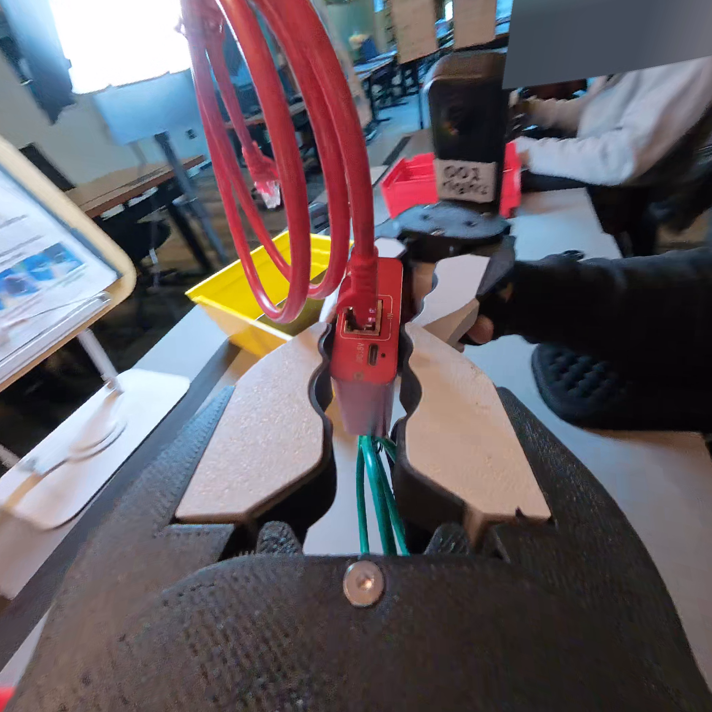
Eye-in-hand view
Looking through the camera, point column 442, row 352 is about 11 centimeters away.
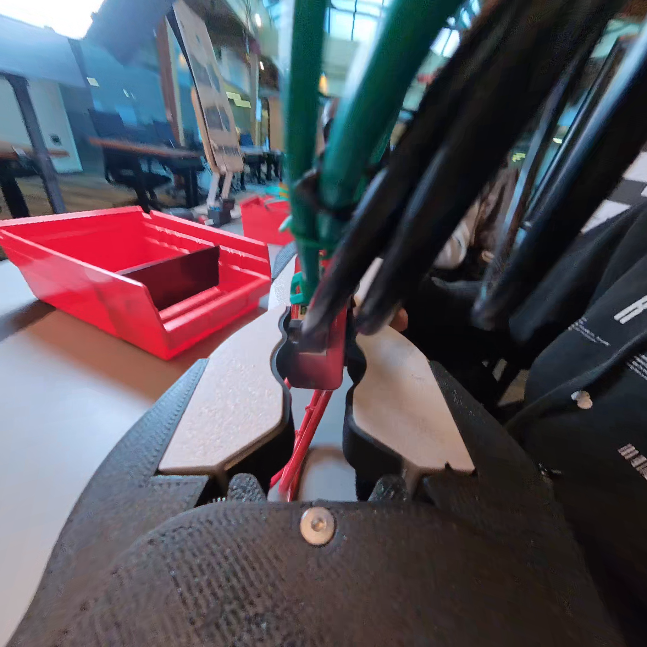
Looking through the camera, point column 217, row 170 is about 100 centimeters away.
